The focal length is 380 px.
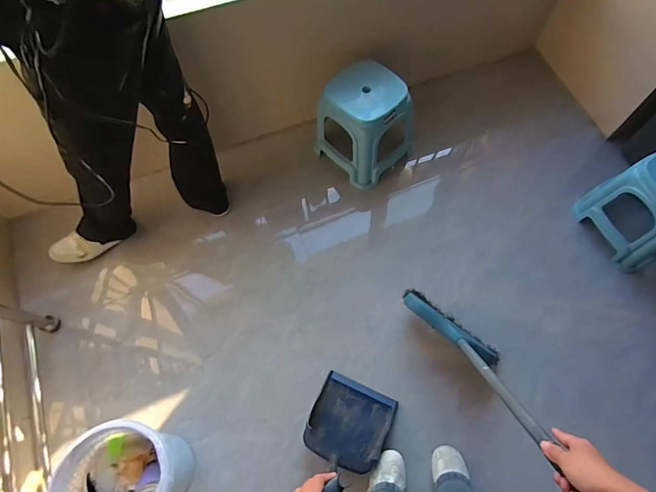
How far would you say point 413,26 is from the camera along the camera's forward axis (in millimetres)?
1617

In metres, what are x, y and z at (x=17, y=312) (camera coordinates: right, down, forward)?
(-0.886, 0.190, 1.194)

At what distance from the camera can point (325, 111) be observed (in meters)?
1.349

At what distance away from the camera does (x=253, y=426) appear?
1.207m

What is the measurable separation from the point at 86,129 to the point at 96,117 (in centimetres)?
3.9

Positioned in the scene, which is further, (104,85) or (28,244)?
(28,244)

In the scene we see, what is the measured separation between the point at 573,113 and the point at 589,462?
1.606 m

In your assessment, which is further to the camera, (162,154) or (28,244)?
(28,244)

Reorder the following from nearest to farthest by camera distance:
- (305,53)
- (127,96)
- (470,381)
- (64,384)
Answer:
(127,96) → (470,381) → (64,384) → (305,53)

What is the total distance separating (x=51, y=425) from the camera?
4.304ft

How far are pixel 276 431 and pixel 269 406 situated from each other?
0.074m

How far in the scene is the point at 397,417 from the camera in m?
1.173

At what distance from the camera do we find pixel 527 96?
167.9cm

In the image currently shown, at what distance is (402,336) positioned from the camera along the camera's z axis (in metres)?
1.264

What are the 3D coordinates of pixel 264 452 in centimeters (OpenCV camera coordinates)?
(-18.8, 62.1, 118.2)

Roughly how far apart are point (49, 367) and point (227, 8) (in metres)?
1.305

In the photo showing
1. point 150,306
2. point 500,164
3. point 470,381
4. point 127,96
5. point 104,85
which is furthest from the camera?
point 150,306

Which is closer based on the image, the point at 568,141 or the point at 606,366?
the point at 606,366

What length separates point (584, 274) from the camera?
51.18 inches

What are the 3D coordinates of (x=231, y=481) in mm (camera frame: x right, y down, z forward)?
(-278, 687, 1155)

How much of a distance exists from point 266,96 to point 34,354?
3.830 ft

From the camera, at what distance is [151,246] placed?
1505 millimetres

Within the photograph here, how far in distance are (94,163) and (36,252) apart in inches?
28.99
